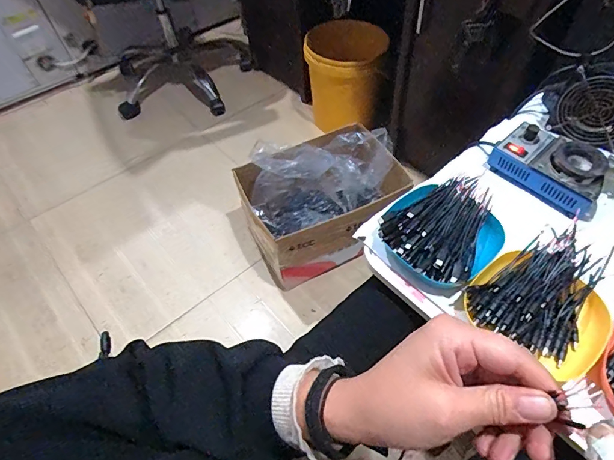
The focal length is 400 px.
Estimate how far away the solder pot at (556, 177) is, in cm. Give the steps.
Endpoints: (493, 147), (603, 190)
Real span ~ 16.9 cm
Span in the image = sqrt((603 - 493)**2 + (190 - 147)**2) = 118 px
Depth = focal length * real span / span in the image = 400 * 16.9 / 118 = 57.3 cm
